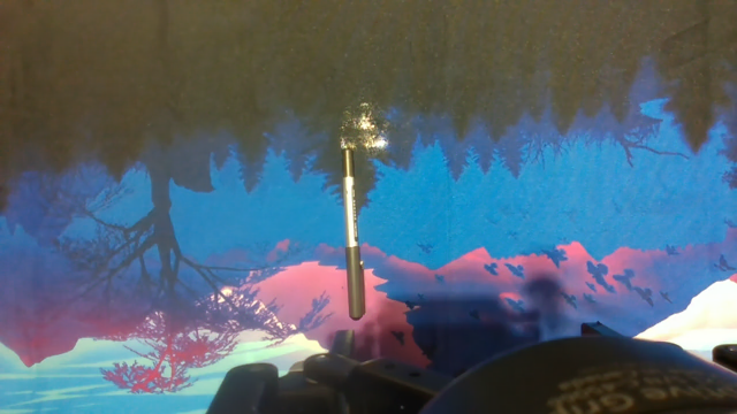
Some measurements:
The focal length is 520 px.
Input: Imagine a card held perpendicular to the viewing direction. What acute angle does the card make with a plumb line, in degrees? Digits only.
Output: 89
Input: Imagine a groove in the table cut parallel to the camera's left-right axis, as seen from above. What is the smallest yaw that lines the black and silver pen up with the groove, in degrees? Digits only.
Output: 85
